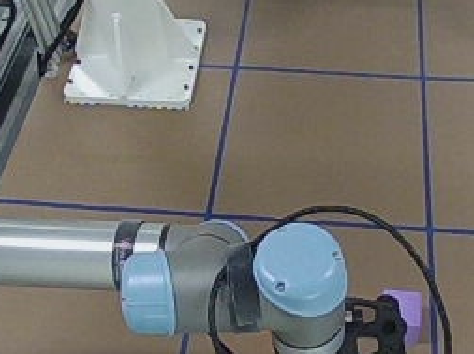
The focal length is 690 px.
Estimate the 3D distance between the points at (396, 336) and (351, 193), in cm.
61.0
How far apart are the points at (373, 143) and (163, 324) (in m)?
0.845
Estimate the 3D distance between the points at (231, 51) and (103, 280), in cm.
91.2
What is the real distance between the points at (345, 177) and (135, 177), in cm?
39.5
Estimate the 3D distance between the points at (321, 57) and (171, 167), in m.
0.431
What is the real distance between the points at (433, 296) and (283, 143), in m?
0.427
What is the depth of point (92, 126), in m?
1.374
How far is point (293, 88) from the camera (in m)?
1.442
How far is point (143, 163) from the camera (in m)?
1.314
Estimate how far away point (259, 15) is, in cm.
157.8
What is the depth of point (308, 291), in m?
0.555
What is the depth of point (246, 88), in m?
1.441
